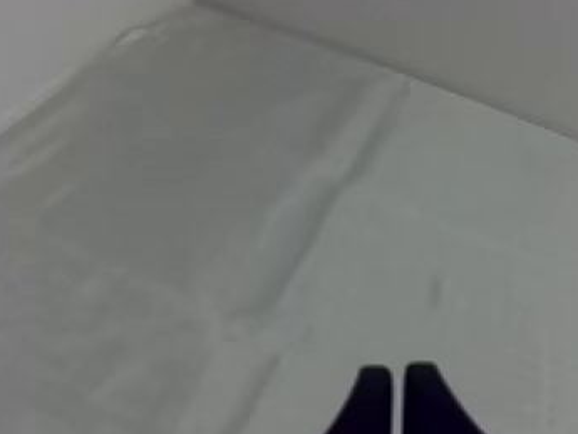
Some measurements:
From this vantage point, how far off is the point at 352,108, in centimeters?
I'd say 57.3 centimeters.
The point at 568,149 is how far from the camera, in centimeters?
Maybe 60.6 centimeters.
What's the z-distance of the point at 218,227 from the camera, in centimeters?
The point at 218,227 sits about 42.8 centimeters away.
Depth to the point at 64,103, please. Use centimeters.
About 50.4 centimeters from the camera.
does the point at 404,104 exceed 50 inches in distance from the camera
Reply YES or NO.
NO
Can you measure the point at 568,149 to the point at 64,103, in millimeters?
My estimate is 476 millimeters.
